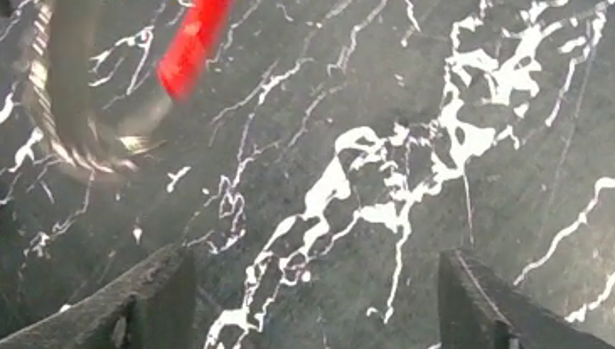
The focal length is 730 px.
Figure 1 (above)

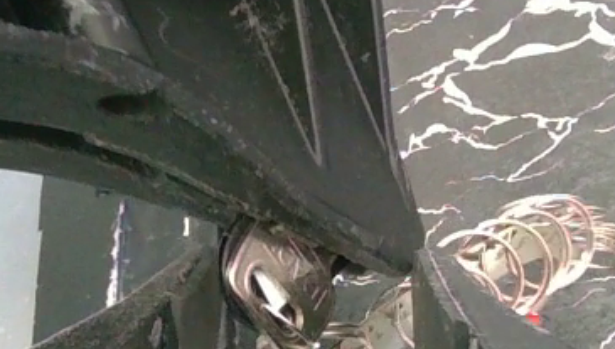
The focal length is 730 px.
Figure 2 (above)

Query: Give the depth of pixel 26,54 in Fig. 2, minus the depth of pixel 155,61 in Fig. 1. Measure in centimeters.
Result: -32.9 cm
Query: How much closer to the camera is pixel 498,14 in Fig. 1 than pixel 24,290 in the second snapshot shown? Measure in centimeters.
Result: 9.7 cm
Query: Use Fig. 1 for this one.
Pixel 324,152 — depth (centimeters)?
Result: around 35.0 cm
